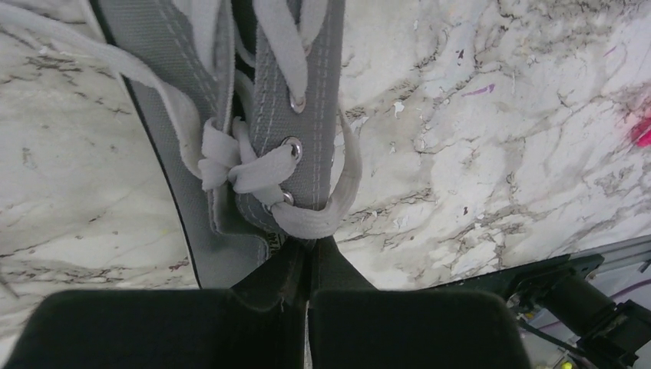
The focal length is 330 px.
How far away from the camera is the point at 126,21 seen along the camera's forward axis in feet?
0.376

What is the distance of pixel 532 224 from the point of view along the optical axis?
13.62 inches

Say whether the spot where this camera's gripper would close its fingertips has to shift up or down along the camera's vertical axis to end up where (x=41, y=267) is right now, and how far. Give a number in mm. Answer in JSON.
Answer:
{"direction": "down", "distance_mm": 19}

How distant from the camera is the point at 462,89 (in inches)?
8.10

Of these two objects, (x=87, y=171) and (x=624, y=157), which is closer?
(x=87, y=171)

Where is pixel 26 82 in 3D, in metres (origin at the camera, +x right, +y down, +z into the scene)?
(-0.109, -0.038, 0.119)

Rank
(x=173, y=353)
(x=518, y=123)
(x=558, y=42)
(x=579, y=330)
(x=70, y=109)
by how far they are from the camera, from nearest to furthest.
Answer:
1. (x=173, y=353)
2. (x=70, y=109)
3. (x=558, y=42)
4. (x=518, y=123)
5. (x=579, y=330)

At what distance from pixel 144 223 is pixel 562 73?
0.943 feet

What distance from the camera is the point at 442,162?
0.770 feet

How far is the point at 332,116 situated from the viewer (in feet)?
0.333

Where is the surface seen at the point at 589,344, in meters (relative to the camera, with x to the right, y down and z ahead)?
(0.305, 0.182, 0.385)

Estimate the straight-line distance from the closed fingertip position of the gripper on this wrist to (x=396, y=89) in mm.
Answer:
94

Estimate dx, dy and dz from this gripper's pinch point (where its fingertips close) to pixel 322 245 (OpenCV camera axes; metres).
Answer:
(0.005, 0.001, -0.036)

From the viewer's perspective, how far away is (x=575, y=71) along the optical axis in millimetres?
241

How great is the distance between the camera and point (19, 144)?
0.419 feet

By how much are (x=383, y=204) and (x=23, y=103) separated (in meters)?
0.192

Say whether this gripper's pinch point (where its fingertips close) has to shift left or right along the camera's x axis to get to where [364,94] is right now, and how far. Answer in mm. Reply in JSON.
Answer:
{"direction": "right", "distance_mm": 26}

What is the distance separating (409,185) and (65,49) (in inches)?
7.71

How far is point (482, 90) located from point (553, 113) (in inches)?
3.50

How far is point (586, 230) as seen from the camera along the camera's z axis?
41.9cm

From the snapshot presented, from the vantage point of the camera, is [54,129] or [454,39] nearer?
[54,129]

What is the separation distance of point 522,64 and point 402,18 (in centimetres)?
10.3

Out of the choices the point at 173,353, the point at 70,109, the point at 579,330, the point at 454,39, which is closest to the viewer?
the point at 173,353

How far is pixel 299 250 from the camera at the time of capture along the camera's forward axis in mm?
108

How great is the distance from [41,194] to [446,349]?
0.173 m

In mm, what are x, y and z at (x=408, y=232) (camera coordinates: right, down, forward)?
(63, 35, 263)

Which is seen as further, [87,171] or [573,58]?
[573,58]
